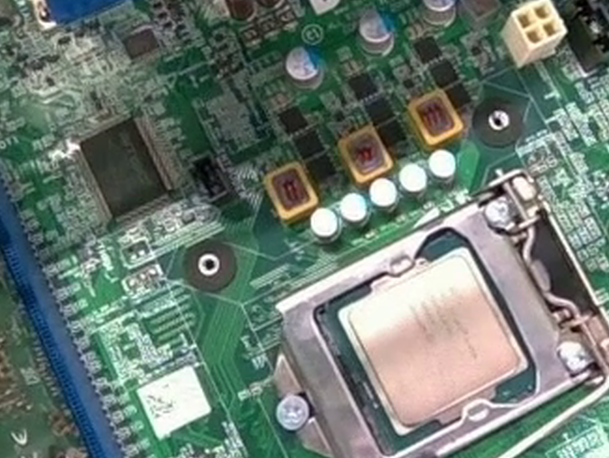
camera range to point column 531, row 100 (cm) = 17.3
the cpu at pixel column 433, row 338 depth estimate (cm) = 16.2
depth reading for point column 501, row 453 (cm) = 16.4
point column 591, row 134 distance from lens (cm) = 17.1
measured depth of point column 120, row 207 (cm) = 17.5
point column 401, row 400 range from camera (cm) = 16.1
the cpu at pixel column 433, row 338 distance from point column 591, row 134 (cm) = 6.2
